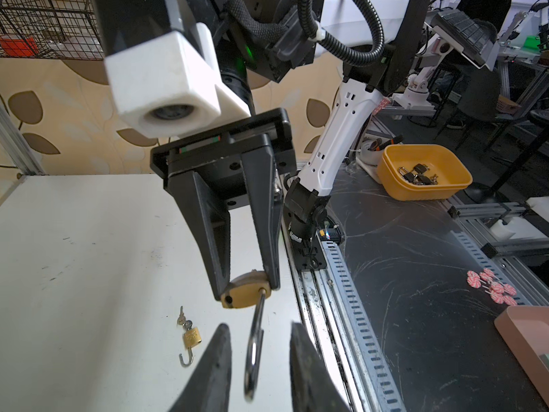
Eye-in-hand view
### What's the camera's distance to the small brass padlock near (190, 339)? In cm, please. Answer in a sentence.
Seen from the camera, the small brass padlock near (190, 339) lies at a depth of 38.7 centimeters.

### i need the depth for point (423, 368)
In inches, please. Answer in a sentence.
In this image, the depth of point (423, 368) is roughly 16.2 inches.

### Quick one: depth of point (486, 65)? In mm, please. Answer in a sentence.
Seen from the camera, point (486, 65) lies at a depth of 521 millimeters.

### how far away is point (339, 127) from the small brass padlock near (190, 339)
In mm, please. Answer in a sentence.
As the crow flies, the small brass padlock near (190, 339) to point (339, 127) is 432 millimeters.

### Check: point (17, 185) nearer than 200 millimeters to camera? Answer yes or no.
No.

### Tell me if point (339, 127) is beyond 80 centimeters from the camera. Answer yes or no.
No.

